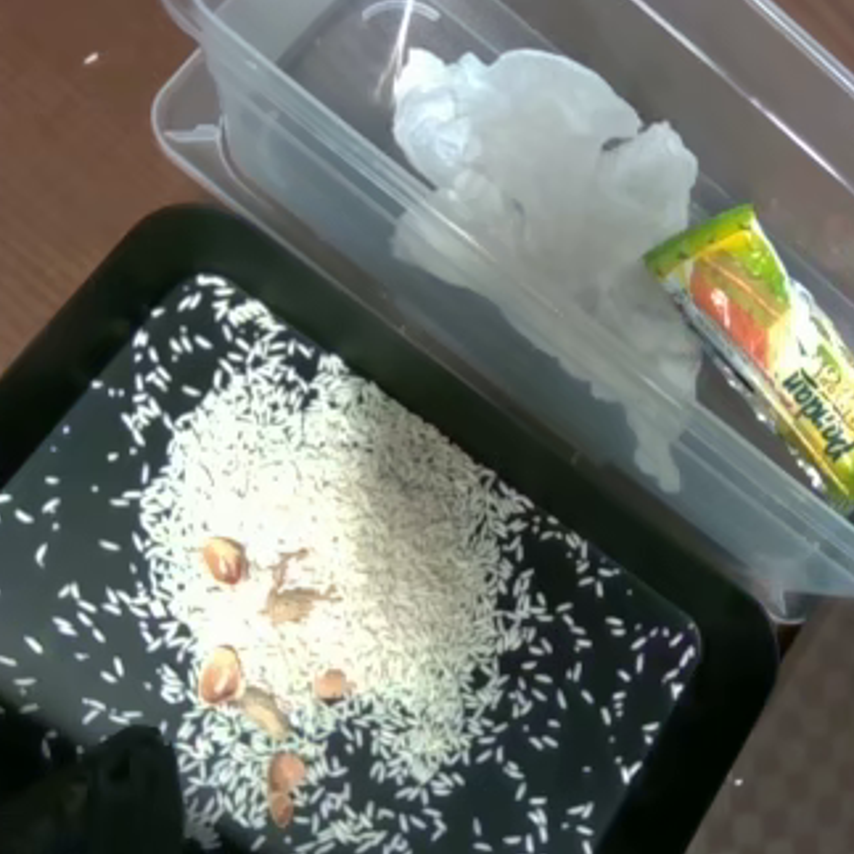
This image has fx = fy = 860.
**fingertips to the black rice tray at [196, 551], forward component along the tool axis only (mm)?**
I'd say 185 millimetres.

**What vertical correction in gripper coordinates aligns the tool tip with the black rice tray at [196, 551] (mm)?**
Go 87 millimetres down.

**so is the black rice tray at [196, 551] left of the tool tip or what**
Yes

